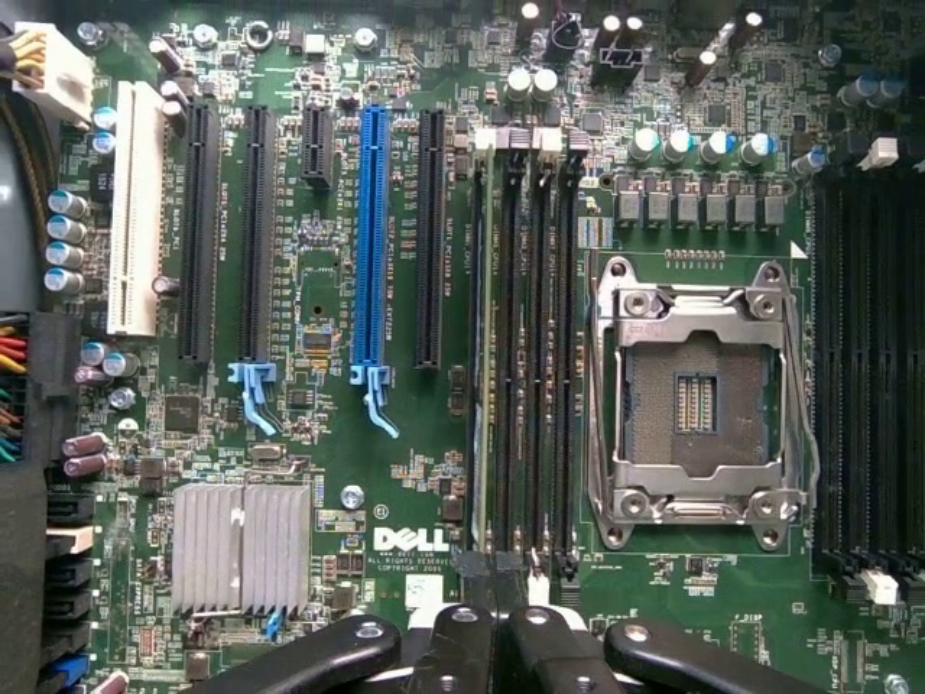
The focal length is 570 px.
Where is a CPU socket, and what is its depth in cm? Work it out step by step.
Pixel: (698, 422)
Endpoints: (697, 523), (700, 286)
Apparent size = √((700 − 697)² + (523 − 286)²) = 237 px
Actual size ≈ 8.4 cm
Depth = focal length × actual size ÷ apparent size = 570 × 8.4 ÷ 237 = 20.2 cm
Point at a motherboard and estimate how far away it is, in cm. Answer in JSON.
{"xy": [428, 289], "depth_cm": 20.1}
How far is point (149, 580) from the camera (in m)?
0.200
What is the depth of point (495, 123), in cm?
20.8
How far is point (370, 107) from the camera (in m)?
0.197
